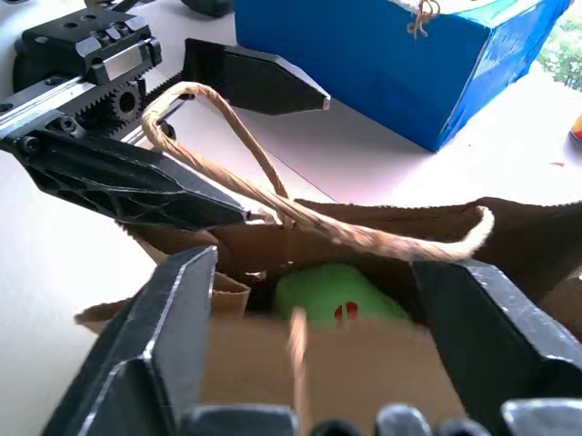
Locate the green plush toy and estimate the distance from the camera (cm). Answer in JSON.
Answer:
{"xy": [330, 295], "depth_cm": 18.8}

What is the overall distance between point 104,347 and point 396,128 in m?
0.38

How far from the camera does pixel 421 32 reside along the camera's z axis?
305mm

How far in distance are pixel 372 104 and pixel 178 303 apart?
0.36 m

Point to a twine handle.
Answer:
(273,203)

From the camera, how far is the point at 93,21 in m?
0.14

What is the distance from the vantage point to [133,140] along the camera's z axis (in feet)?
0.53

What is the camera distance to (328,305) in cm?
18.4

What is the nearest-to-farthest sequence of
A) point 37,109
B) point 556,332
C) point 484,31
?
point 556,332
point 37,109
point 484,31

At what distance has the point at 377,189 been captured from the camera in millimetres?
337

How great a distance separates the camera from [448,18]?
0.29m

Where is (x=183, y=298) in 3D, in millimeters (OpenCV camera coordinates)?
(-22, 17, 75)

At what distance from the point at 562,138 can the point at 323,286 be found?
401 mm

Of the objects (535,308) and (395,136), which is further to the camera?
(395,136)

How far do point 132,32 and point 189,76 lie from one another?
0.03m

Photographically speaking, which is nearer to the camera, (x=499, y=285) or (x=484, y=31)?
(x=499, y=285)

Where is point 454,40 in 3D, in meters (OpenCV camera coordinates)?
(0.143, -0.153, 0.303)

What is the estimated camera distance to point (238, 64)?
0.16 metres

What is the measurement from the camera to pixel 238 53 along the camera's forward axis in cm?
15.6
